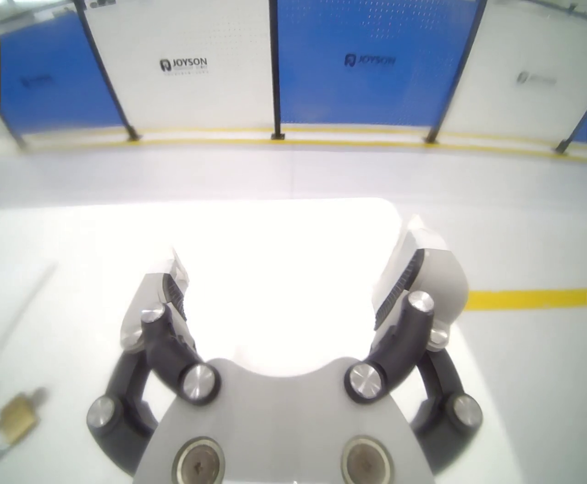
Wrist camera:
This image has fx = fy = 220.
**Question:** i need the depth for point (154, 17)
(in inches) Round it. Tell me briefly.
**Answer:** Point (154, 17) is at a depth of 59in.

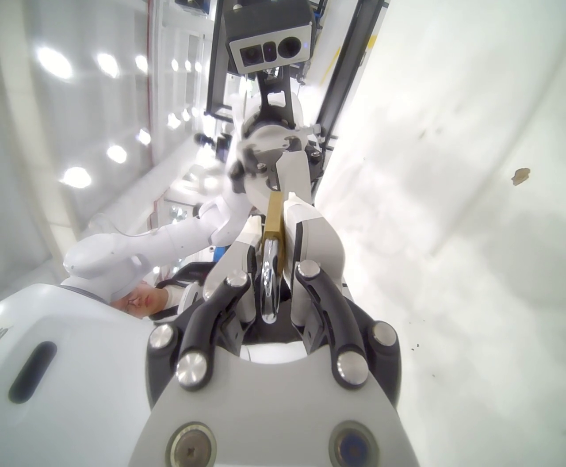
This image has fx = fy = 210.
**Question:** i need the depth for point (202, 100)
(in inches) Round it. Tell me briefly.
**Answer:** Point (202, 100) is at a depth of 202in.

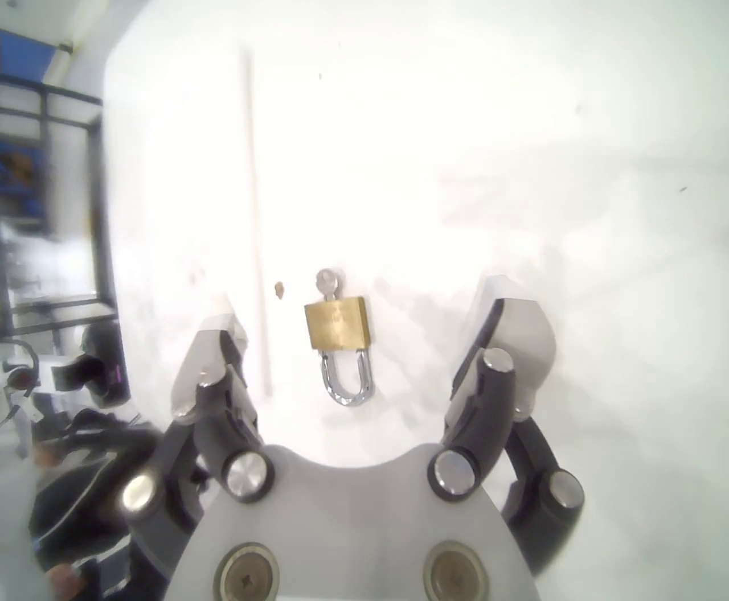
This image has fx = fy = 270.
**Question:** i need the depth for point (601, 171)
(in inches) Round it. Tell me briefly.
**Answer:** Point (601, 171) is at a depth of 4in.

